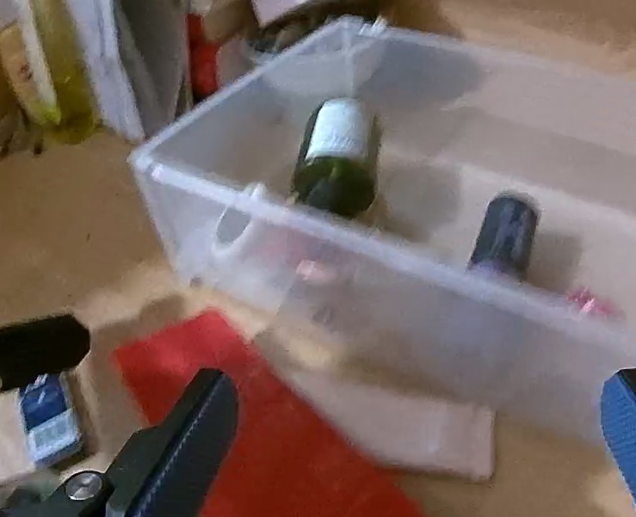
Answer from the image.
point (308, 108) range from camera: 0.296 m
point (603, 91) camera range: 0.226 m
further back: point (487, 479) or point (568, 123): point (568, 123)
distance from camera to point (447, 400): 0.199 m
point (100, 238) compared to point (210, 52), nearer: point (100, 238)
distance point (603, 91) to point (487, 479): 0.190 m
